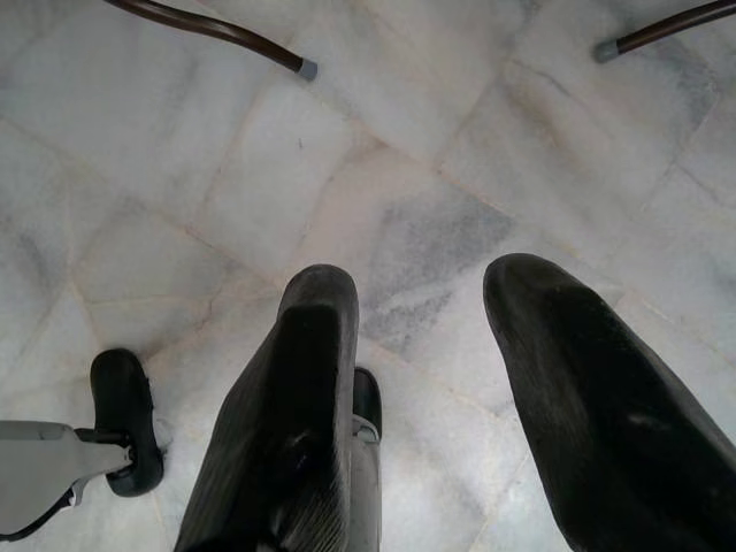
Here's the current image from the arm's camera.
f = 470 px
the spot at (484,416) camera range: 624 millimetres
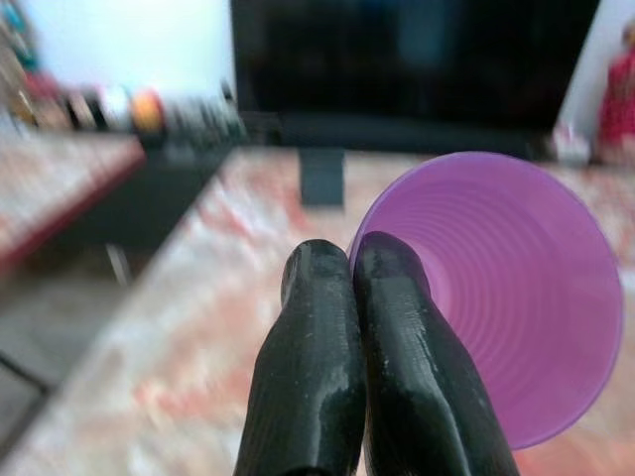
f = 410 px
the spot at (502,315) camera range: 140 millimetres
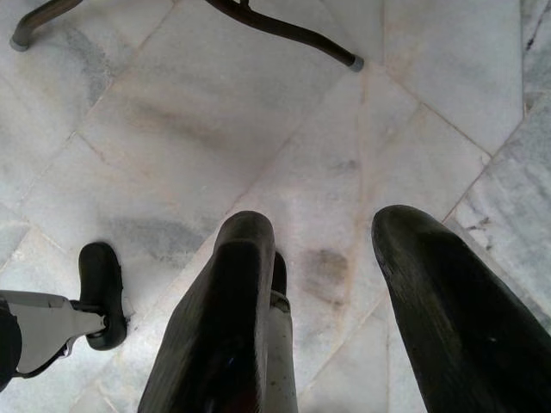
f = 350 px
the spot at (491,17) camera range: 629 millimetres
